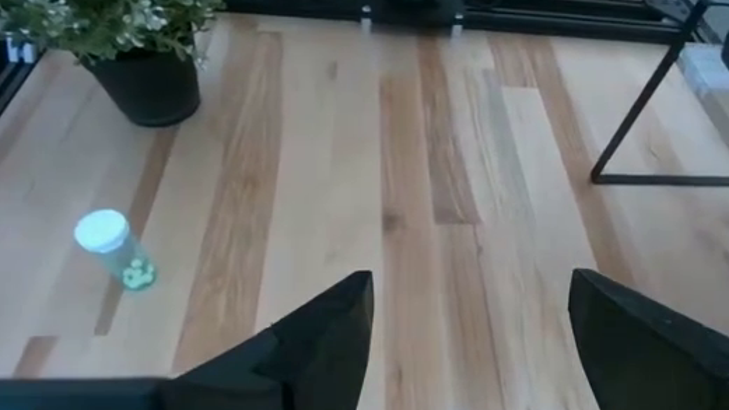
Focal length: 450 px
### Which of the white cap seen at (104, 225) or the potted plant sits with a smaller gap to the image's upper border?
the potted plant

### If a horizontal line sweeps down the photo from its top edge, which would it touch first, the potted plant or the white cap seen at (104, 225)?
the potted plant

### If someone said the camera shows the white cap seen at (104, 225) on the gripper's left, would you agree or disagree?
agree

